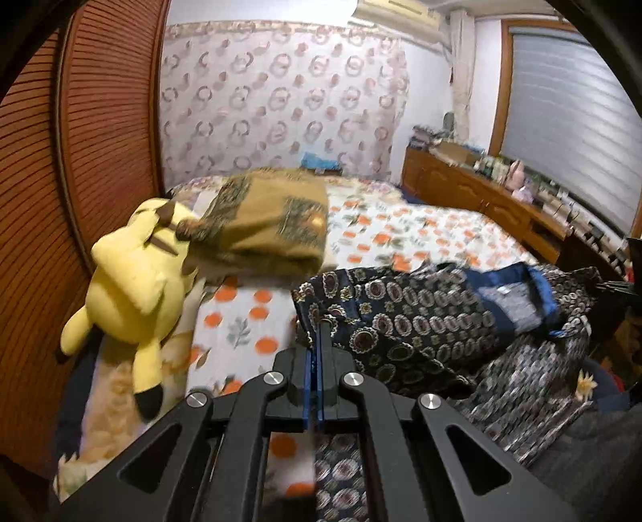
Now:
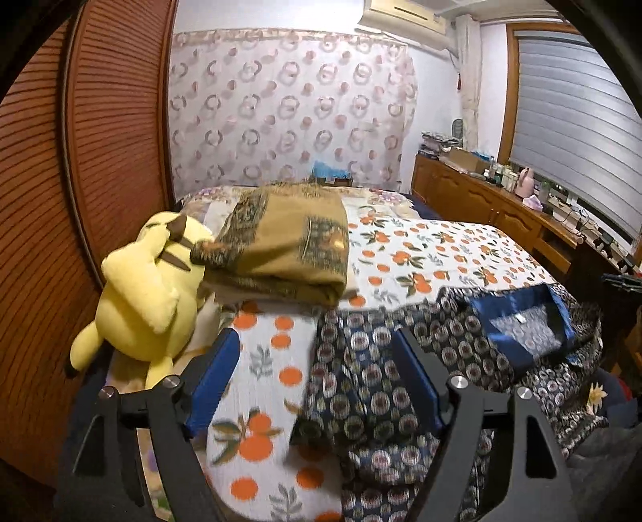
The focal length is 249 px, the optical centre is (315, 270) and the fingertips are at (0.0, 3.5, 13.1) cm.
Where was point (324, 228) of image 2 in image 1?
[304, 208]
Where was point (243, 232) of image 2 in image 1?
[226, 212]
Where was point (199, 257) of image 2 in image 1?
[182, 234]
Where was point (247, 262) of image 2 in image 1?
[228, 237]
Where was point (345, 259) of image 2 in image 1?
[323, 237]
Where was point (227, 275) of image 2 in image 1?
[210, 251]
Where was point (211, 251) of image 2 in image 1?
[194, 227]
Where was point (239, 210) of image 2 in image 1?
[223, 192]
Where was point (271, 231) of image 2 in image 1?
[252, 209]
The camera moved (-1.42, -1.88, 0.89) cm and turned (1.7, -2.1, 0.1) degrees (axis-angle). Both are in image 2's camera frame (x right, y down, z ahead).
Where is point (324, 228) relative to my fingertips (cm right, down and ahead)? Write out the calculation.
Match in image 1: (304, 208)
Lens distortion: too large to triangulate
Depth by eye ≈ 30.8 cm
Right of the camera = (x - centre x) * depth / focal length = (324 - 315) * 30.8 / 249 = 1.1 cm
Down from the camera = (y - centre y) * depth / focal length = (228 - 270) * 30.8 / 249 = -5.2 cm
Offset = (right, down, depth) - fingertips = (1.1, -5.2, 30.8) - (0.0, 3.5, 13.1) = (1.1, -8.7, 17.7) cm
Is that point where the fingertips would close? no
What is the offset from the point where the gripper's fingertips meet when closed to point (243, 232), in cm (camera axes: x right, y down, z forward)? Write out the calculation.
Match in image 1: (226, 212)
Lens distortion: too large to triangulate
Depth by eye ≈ 28.8 cm
Right of the camera ≈ -8.7 cm
Down from the camera ≈ -4.6 cm
Offset = (right, down, depth) - fingertips = (-8.7, -4.6, 28.8) - (0.0, 3.5, 13.1) = (-8.7, -8.1, 15.7) cm
Is that point where the fingertips would close? no
